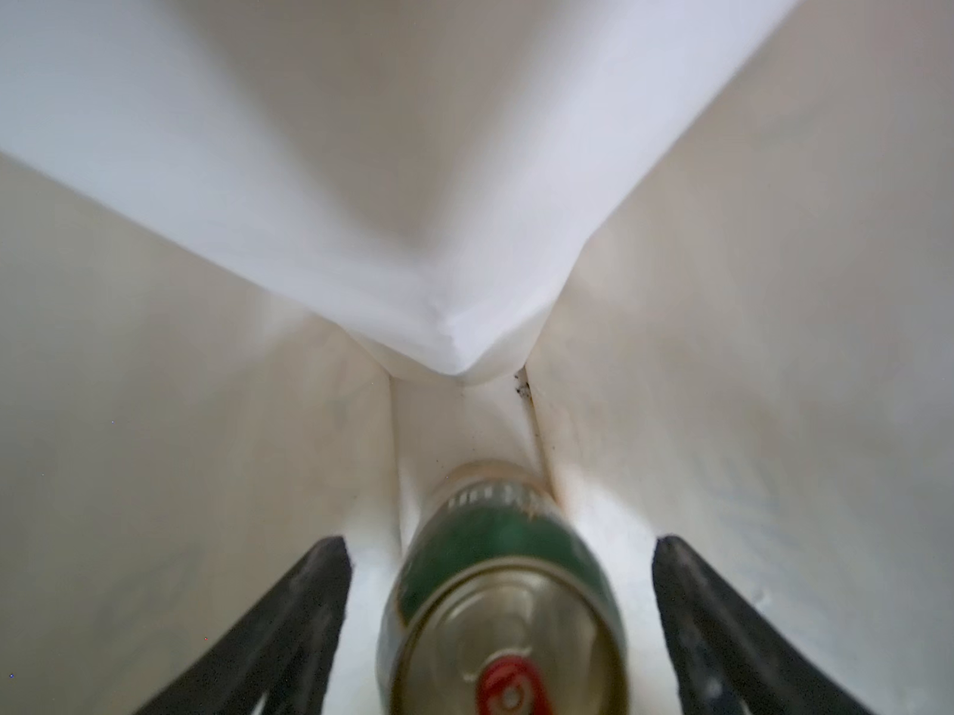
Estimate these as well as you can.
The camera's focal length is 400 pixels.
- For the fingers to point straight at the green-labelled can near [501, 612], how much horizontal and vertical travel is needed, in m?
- Right by 0.000 m, down by 0.010 m
